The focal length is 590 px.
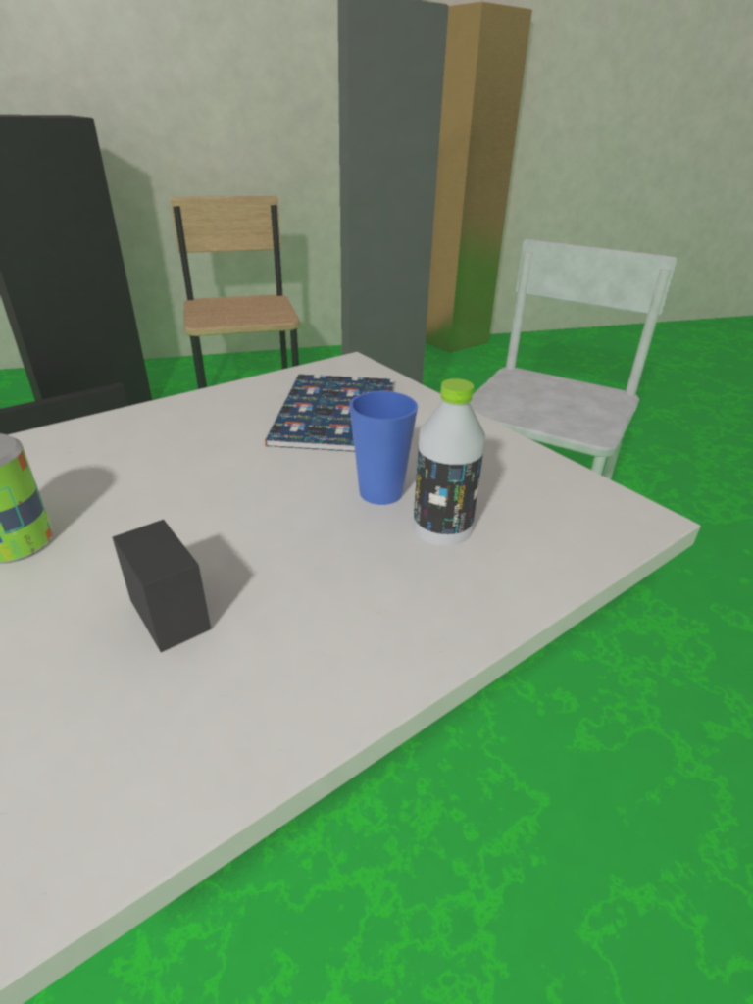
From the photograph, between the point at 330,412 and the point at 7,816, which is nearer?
the point at 7,816

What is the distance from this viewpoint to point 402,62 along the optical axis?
66.26 inches

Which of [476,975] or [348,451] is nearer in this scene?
[348,451]

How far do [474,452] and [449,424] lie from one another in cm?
3.7

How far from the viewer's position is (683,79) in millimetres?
3133

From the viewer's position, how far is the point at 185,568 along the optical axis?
0.470 metres

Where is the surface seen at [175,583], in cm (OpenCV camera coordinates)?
(-16.1, 6.5, 46.9)

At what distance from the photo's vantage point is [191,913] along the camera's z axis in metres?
1.024

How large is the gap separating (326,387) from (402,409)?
0.296 metres

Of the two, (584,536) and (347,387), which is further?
(347,387)

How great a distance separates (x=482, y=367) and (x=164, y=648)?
2.924 m

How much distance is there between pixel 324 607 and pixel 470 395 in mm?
239

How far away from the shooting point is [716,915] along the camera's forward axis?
1039mm

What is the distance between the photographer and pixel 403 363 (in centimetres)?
222.4

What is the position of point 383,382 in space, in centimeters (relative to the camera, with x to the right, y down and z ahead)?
(1.2, -19.3, 95.5)

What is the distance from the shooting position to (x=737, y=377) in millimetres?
3137

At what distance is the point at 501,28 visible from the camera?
260.5cm
